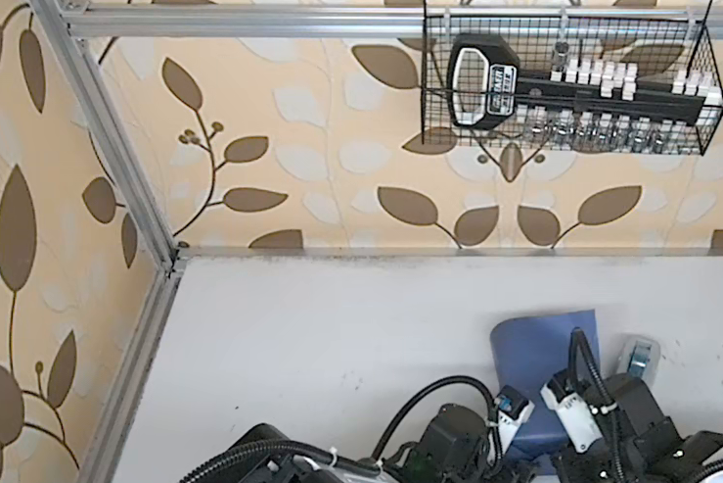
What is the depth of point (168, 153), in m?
1.120
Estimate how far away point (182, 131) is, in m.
1.089
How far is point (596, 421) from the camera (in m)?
0.735
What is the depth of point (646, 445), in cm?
71.2
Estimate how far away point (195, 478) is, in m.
0.478
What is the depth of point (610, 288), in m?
1.231
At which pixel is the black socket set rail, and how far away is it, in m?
(488, 84), 0.851 m
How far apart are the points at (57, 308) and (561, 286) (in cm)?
76.2
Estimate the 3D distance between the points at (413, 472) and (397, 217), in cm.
55.6
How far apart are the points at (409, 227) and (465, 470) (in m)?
0.555
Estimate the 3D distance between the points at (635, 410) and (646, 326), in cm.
44.9
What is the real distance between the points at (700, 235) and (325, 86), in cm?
66.3
